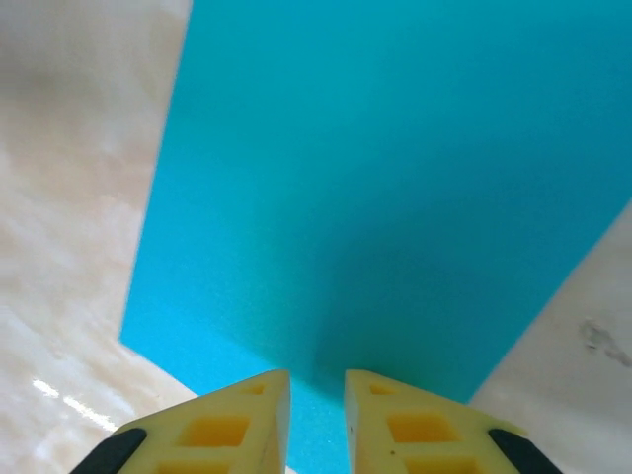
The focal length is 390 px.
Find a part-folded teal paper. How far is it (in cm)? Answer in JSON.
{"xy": [387, 175], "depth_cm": 8.1}
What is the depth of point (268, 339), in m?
0.104
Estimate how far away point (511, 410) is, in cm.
9.0
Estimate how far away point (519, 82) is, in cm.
7.0
